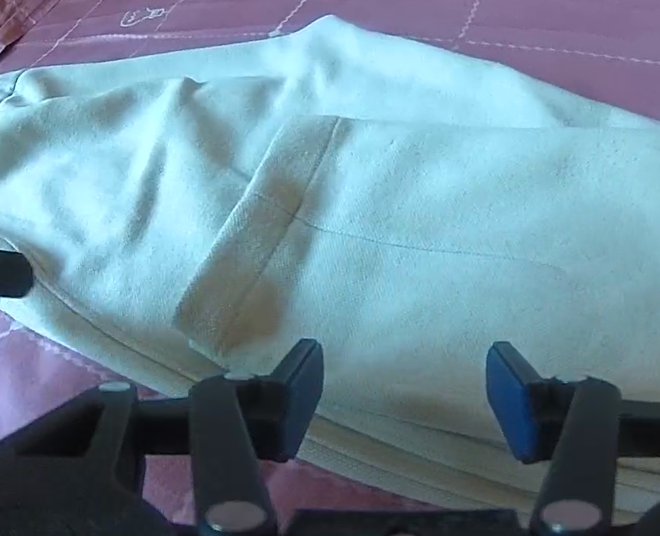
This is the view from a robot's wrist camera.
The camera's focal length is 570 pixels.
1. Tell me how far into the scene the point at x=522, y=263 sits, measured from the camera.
Around 9.0 inches.
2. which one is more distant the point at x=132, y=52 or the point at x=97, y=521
The farther one is the point at x=132, y=52.
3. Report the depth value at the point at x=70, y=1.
It's roughly 24.9 inches from the lens.
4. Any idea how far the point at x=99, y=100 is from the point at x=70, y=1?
Best guess: 15.5 inches.
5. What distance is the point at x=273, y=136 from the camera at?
Roughly 12.6 inches from the viewpoint.
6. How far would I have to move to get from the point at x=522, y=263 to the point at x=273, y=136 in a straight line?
It comes to 6.5 inches.
